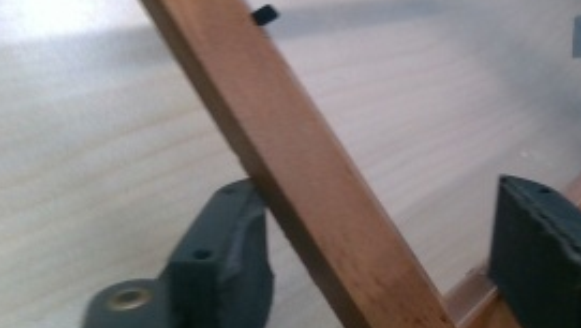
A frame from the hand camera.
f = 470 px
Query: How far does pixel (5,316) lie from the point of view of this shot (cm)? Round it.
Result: 12 centimetres, roughly.
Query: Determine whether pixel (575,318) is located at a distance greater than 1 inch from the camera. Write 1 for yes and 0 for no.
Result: 1
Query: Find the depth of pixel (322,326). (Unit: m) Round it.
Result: 0.14 metres or so.
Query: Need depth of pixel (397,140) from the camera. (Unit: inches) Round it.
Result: I'd say 8 inches.
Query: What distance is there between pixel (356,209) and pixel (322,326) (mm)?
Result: My estimate is 63 millimetres.
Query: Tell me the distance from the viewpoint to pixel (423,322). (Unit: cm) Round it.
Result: It's about 8 centimetres away.
